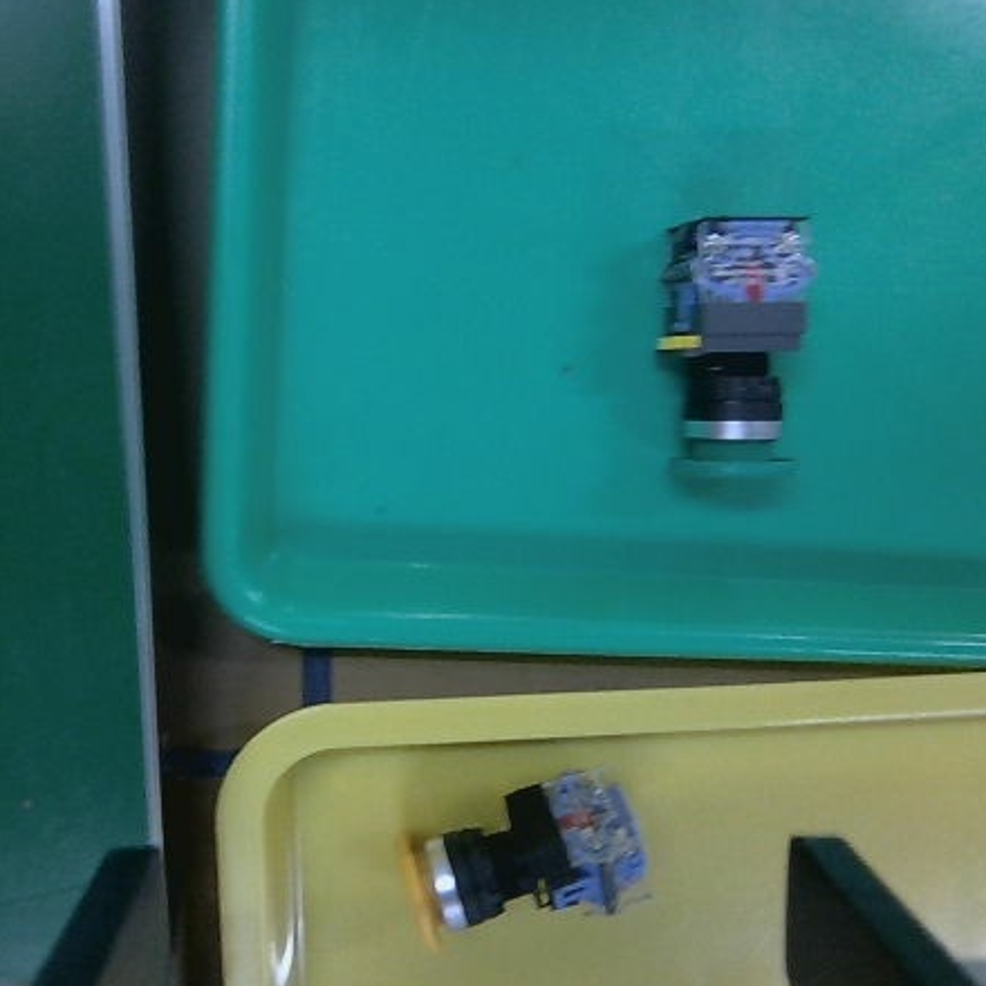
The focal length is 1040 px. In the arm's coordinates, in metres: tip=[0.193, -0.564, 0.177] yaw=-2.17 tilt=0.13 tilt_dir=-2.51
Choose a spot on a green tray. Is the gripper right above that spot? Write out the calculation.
Green tray: at (464, 146)
Spot straight below the gripper: (370, 618)
Error right in the image ≈ 0.033 m
Error up in the image ≈ 0.141 m
Image right, in the arm's axes = (cos(yaw), sin(yaw)) = (cos(-2.17), sin(-2.17)) = (-0.564, -0.826)
Image up, in the arm's axes = (-sin(yaw), cos(yaw)) = (0.826, -0.564)
Move = error right · image right + error up · image up = 0.033 · (-0.564, -0.826) + 0.141 · (0.826, -0.564) = (0.098, -0.107) m
Goal = tip + move = (0.193, -0.564) + (0.098, -0.107) = (0.291, -0.671) m
Length of the move = √(0.098² + (-0.107)²) = 0.145 m
Lined up (within 0.02 m)? 0.145 ≥ 0.02, so no
